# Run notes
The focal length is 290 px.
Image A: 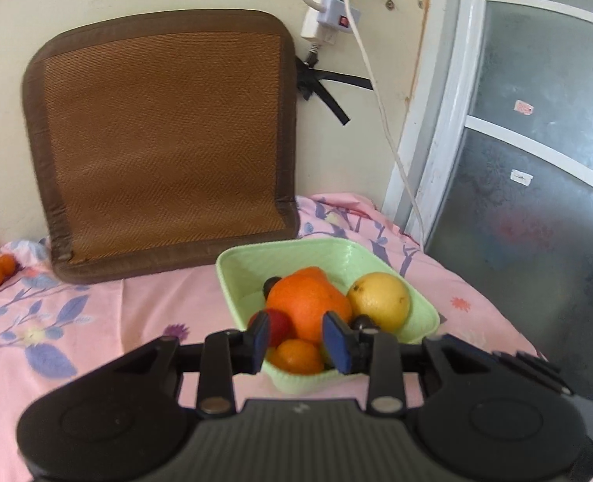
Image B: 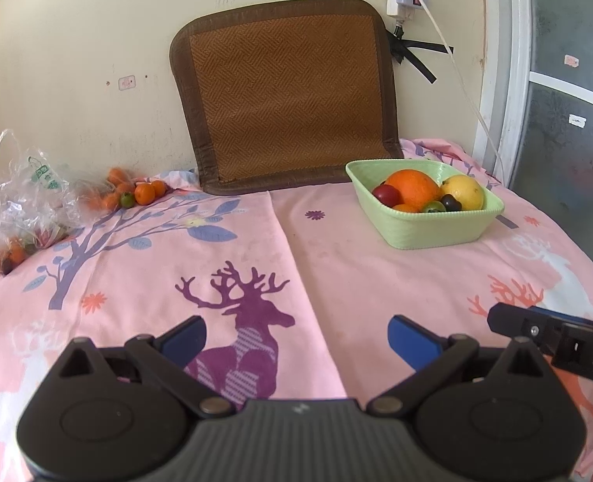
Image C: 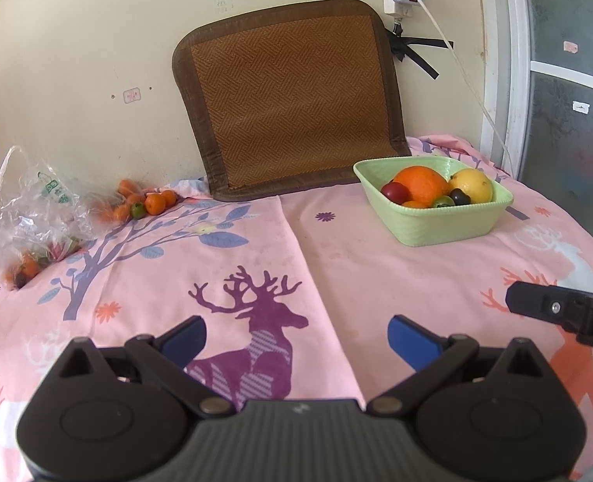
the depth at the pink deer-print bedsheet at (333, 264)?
Somewhere near 0.289 metres.
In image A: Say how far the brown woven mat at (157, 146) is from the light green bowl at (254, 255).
0.197 metres
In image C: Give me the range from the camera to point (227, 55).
Its depth is about 0.409 metres.
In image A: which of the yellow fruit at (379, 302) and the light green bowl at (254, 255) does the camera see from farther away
The light green bowl is the more distant one.
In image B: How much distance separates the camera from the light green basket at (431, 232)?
Roughly 0.283 metres.
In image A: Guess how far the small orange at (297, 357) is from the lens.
Roughly 0.193 metres from the viewpoint.
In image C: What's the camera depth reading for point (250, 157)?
The camera is 0.517 metres from point (250, 157).
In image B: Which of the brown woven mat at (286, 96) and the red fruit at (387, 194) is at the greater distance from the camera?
The farther one is the brown woven mat.
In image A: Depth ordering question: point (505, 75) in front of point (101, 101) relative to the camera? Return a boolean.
False
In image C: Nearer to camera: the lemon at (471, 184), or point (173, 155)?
That's the lemon at (471, 184).
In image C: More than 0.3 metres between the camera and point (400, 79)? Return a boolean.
True
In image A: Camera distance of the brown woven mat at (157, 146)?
Somewhere near 0.335 metres.
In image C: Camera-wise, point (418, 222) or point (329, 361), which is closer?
Closer: point (329, 361)
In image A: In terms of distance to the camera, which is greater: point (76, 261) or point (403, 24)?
Probably point (403, 24).
